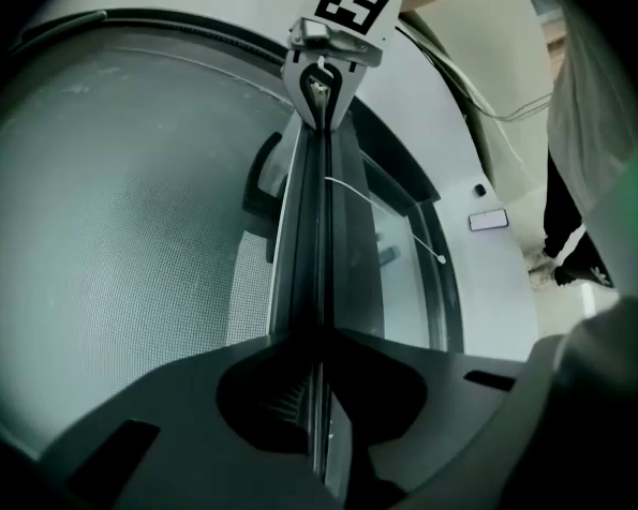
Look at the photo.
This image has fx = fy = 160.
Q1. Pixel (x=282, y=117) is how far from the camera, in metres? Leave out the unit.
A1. 0.288

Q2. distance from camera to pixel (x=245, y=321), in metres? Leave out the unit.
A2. 0.143

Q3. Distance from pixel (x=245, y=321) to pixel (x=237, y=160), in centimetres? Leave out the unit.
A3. 20.8

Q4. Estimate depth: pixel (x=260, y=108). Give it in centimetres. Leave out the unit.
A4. 25.4

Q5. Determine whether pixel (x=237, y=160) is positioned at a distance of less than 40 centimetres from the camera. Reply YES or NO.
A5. YES

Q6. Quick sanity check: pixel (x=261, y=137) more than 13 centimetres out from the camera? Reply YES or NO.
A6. YES

